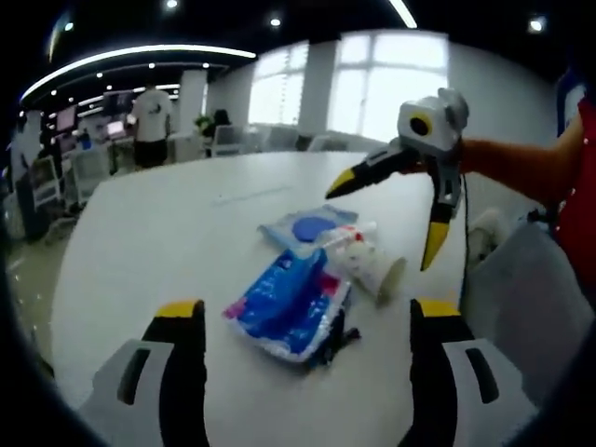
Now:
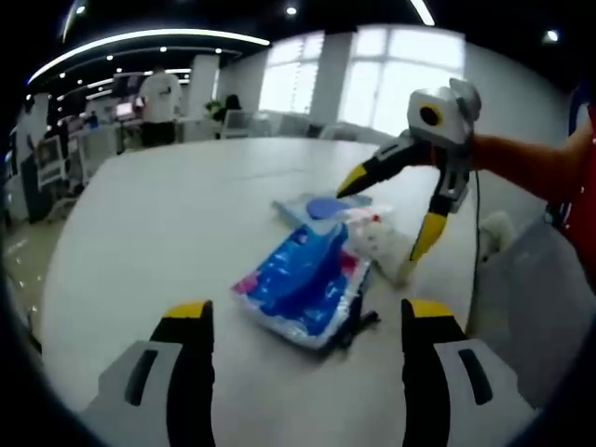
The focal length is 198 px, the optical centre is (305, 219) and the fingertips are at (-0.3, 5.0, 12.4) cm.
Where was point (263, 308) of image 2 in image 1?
[250, 331]
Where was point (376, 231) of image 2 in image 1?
[358, 250]
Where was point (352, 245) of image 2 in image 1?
[334, 266]
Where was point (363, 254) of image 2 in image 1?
[345, 274]
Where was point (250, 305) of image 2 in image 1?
[238, 329]
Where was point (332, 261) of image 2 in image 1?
[314, 284]
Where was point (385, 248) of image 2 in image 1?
[366, 266]
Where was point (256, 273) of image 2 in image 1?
[244, 298]
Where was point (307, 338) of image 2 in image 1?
[290, 355]
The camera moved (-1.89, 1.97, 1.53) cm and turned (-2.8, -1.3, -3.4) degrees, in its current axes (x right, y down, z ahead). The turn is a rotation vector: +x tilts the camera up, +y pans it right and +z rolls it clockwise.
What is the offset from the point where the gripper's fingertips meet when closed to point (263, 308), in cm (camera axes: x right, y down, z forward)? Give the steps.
Match in image 1: (250, 331)
Lens distortion: too large to triangulate
Depth ≈ 14.1 cm
Right of the camera ≈ -3.3 cm
Down from the camera ≈ 7.0 cm
From the fingertips = (right, down, depth) - fingertips = (-3.3, 7.0, 14.1) - (-0.3, 5.0, 12.4) = (-3.0, 2.0, 1.7) cm
Between the fingers? no
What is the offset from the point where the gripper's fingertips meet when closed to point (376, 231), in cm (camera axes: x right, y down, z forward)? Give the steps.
Match in image 1: (358, 250)
Lens distortion: too large to triangulate
Depth ≈ 26.6 cm
Right of the camera ≈ 10.0 cm
Down from the camera ≈ 1.7 cm
From the fingertips = (right, down, depth) - fingertips = (10.0, 1.7, 26.6) - (-0.3, 5.0, 12.4) = (10.3, -3.3, 14.2) cm
Between the fingers? no
